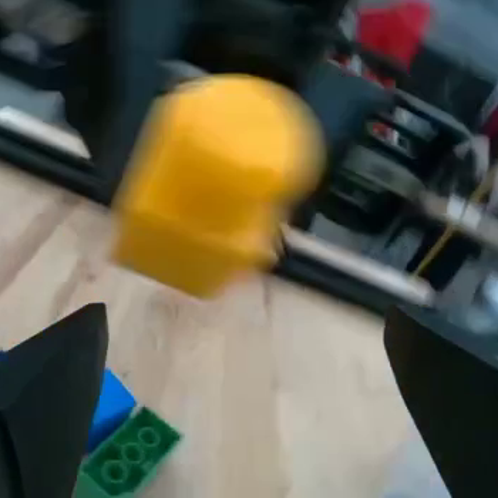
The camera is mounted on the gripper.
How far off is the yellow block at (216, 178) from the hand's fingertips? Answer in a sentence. Measured from the fingertips, the yellow block at (216, 178) is 4.0 centimeters away.
